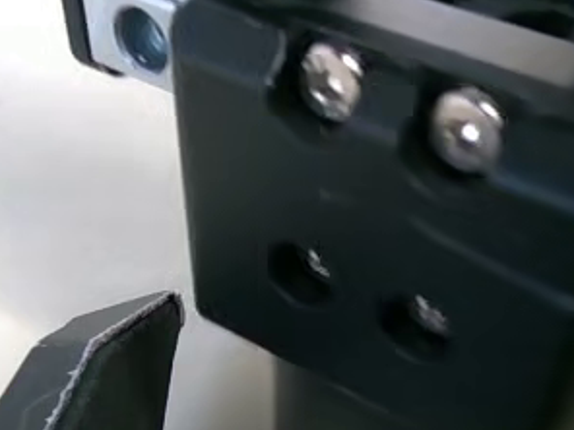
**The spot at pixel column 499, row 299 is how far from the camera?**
5.2 cm

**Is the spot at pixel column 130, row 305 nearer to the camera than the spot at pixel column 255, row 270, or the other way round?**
the spot at pixel column 255, row 270

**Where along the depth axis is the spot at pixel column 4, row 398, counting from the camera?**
7.0 cm

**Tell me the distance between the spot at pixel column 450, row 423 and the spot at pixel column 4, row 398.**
4.0 cm

